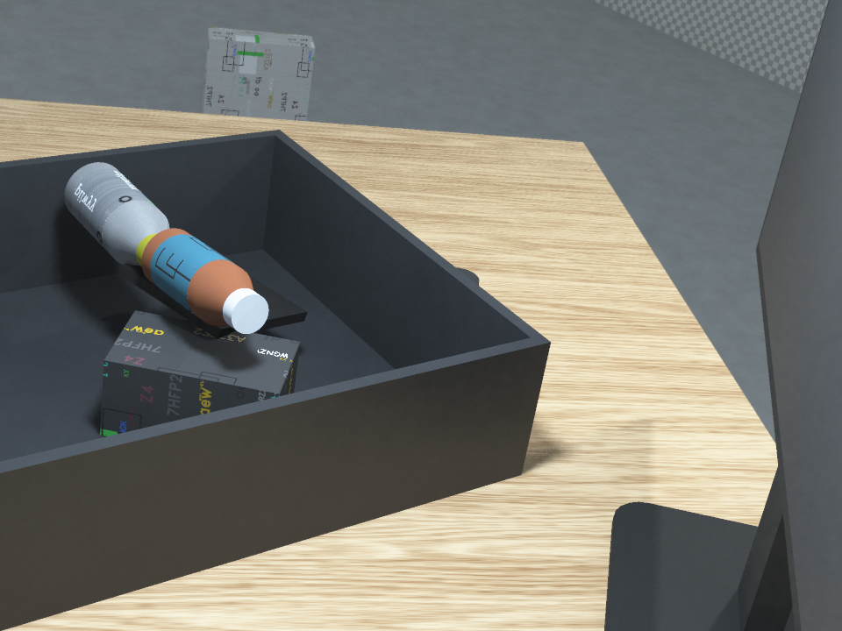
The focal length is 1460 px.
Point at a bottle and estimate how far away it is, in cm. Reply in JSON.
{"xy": [203, 281], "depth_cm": 104.2}
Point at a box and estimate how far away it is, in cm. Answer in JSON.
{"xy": [188, 372], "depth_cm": 105.0}
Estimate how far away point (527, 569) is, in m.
1.024
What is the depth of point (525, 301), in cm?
137.4
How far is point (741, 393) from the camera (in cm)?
128.2
